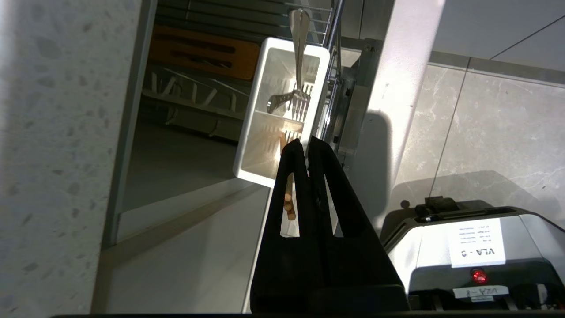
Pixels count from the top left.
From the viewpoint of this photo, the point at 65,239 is 126mm away.
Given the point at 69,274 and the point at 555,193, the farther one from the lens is the point at 555,193.
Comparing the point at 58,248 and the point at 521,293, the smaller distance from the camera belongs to the point at 58,248.
